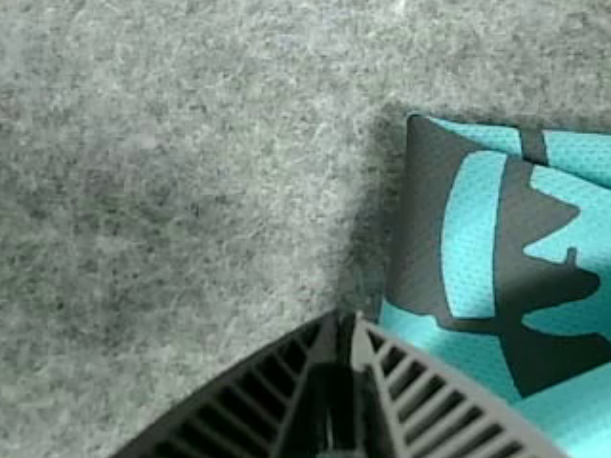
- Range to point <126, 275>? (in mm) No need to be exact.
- I'd estimate 162 mm.
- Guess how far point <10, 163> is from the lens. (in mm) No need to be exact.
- Around 164 mm.
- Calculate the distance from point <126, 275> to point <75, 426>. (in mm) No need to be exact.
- My estimate is 28 mm.
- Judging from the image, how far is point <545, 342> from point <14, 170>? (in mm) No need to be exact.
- Straight line: 101 mm.
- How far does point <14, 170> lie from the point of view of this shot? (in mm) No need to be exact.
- The camera is 164 mm from point <14, 170>.
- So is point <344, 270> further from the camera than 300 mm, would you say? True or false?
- False
